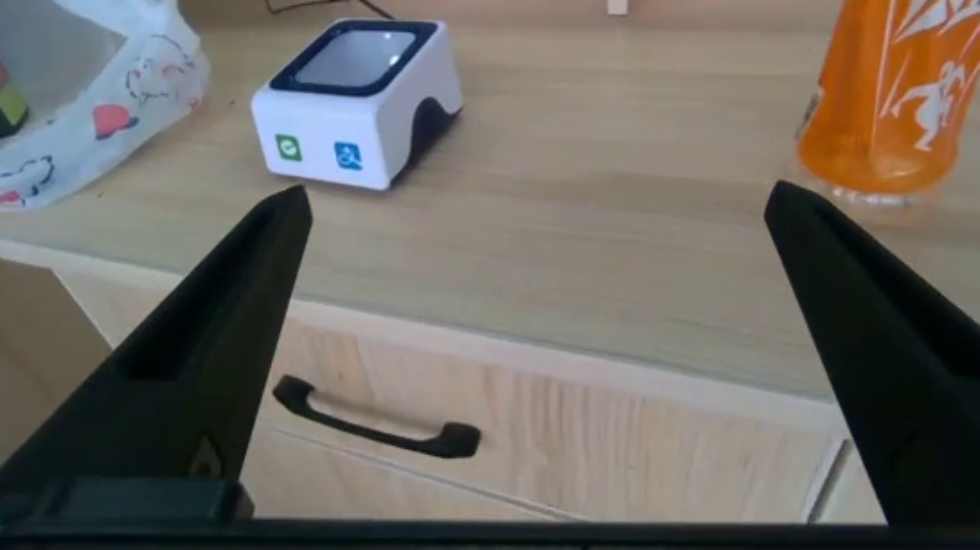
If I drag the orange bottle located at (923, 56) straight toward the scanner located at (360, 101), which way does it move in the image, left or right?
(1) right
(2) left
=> 2
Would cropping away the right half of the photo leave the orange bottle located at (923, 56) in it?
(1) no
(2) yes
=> 1
